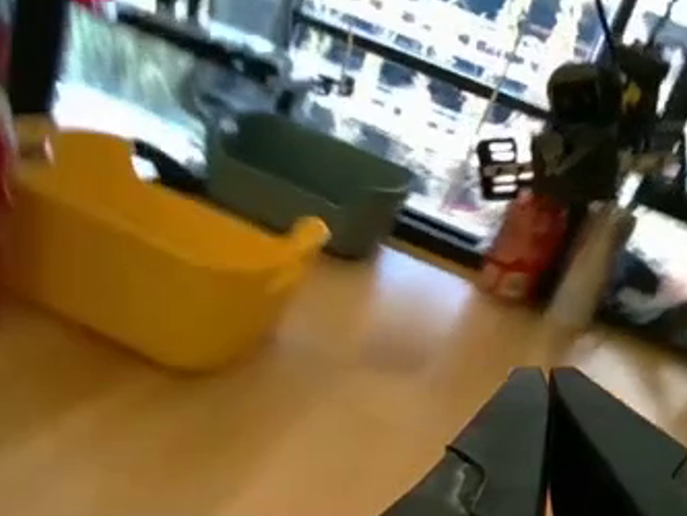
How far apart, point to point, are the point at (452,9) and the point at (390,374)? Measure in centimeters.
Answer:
~246 cm
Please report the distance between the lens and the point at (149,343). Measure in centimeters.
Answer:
It's 40 cm away.
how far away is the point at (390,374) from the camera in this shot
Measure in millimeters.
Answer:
456 mm or so.
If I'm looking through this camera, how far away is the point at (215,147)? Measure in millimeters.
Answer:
671 mm or so.
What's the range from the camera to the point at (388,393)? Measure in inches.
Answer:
That's 17 in.
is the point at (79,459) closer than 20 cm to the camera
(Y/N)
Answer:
N
